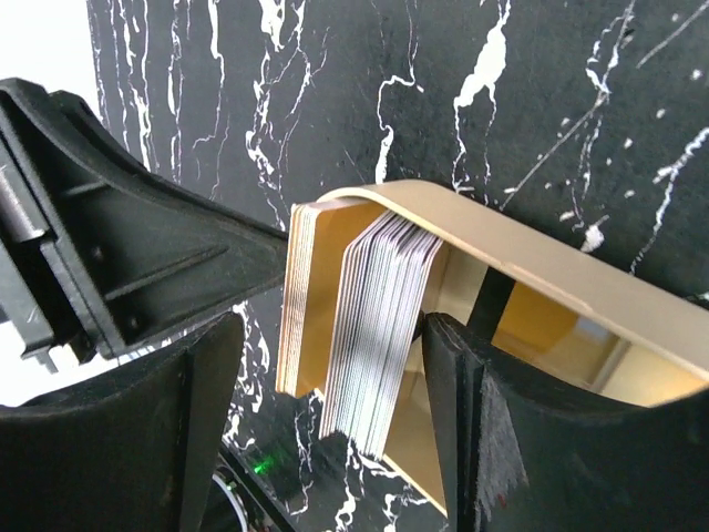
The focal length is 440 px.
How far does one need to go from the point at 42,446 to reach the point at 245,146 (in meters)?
0.23

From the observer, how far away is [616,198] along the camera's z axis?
0.437 ft

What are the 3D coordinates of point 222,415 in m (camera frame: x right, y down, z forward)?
(-0.038, 0.041, 0.122)

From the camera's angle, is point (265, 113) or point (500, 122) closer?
point (500, 122)

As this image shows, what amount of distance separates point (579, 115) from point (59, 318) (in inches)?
7.31

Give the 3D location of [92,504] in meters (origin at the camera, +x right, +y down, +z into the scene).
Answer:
(-0.038, 0.034, 0.063)

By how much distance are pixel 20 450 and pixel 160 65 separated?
32.5 cm

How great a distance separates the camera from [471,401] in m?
0.10

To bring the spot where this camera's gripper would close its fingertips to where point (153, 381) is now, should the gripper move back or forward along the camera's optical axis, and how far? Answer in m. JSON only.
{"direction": "back", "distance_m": 0.066}

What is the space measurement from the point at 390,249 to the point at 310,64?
123mm

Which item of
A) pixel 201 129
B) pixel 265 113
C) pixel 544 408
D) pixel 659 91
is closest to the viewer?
pixel 544 408

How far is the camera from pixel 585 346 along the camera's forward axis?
13.6 cm

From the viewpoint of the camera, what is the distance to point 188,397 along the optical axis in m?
0.10

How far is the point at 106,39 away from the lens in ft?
1.18

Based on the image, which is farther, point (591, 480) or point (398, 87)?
point (398, 87)

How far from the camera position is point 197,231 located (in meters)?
0.17

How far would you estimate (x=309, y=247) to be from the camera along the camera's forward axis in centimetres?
14.9

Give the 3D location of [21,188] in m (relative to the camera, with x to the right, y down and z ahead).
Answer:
(-0.108, -0.026, 0.140)

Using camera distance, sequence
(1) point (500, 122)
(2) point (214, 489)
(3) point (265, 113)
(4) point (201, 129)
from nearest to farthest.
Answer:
(1) point (500, 122) < (3) point (265, 113) < (4) point (201, 129) < (2) point (214, 489)

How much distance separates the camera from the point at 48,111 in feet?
0.47

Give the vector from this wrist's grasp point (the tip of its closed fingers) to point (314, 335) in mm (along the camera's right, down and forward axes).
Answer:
(-8, 9, 21)

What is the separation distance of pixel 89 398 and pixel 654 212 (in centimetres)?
14.9

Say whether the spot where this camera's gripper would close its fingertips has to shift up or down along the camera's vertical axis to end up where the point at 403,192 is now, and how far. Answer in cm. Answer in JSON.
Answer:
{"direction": "up", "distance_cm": 4.3}

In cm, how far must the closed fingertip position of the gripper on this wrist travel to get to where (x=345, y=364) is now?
1.7

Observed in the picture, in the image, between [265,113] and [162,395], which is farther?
[265,113]

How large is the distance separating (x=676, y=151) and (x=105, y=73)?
42.6 centimetres

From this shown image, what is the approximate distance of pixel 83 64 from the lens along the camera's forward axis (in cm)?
40.0
